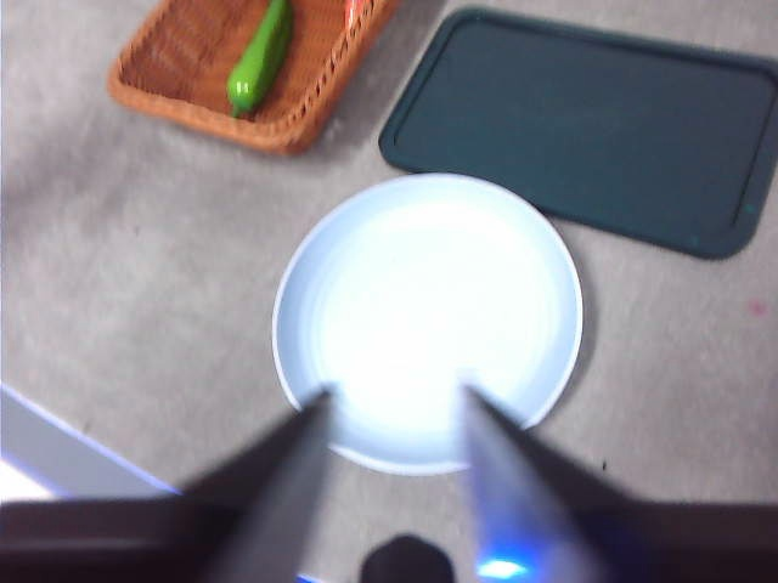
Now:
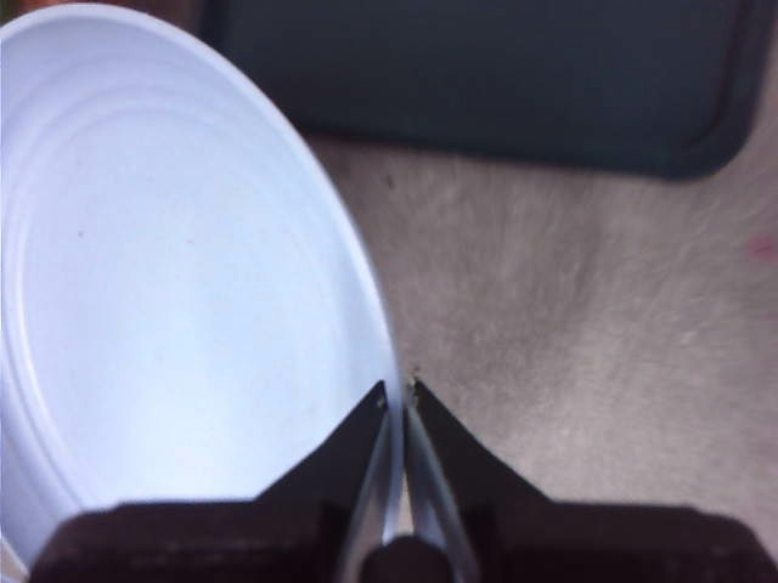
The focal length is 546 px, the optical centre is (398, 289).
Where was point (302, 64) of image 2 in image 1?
[462, 147]
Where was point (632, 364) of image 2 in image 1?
[664, 368]
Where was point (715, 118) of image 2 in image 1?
[732, 224]
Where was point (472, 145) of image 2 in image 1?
[571, 212]
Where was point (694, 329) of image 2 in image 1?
[709, 351]
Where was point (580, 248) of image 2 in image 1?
[635, 288]
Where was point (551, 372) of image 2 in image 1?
[605, 365]
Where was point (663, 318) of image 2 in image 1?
[688, 341]
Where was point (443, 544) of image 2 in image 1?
on the gripper
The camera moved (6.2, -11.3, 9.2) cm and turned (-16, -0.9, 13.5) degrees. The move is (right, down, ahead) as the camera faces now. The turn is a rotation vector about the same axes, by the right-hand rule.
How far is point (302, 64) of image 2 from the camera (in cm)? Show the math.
Same point in image 1: (462, 147)
Lens distortion: small
Corrected for the turn = (462, 147) rotated by (16, 0.9, -13.5) degrees = (420, -47)
Parallax in x = 420 − 302 = 118 px
Pixels from centre = 420 − 398 = 22 px
Depth = (focal length × move right − pixels from centre × move ahead) ÷ parallax = (546 × 6.2 − 22 × 9.2) ÷ 118 = (3385.2 − 202.4) ÷ 118 = 3182.8 ÷ 118 = 27.0 cm
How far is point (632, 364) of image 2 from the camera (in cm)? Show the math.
Same point in image 1: (664, 368)
Lens distortion: small
Corrected for the turn = (664, 368) rotated by (16, 0.9, -13.5) degrees = (672, 149)
Parallax in y = 149 − 364 = -215 px
Pixels from centre = 149 − 289 = -140 px
Depth = (focal length × move down − pixels from centre × move ahead) ÷ parallax = (546 × (-11.3) − (-140) × 9.2) ÷ (-215) = (-6169.8 − (-1288)) ÷ (-215) = -4881.8 ÷ (-215) = 22.7 cm
